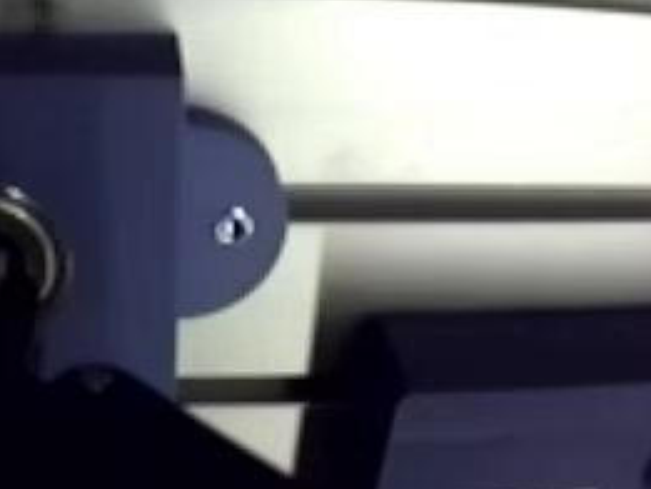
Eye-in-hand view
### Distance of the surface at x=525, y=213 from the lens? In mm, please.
Maybe 218 millimeters.

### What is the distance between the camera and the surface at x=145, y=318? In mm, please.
That's 180 millimeters.

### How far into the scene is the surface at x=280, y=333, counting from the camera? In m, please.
The depth is 0.219 meters.

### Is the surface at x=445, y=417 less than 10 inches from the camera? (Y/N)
Y

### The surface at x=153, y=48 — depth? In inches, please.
Maybe 6.7 inches.

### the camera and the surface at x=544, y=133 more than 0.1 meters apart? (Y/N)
Y

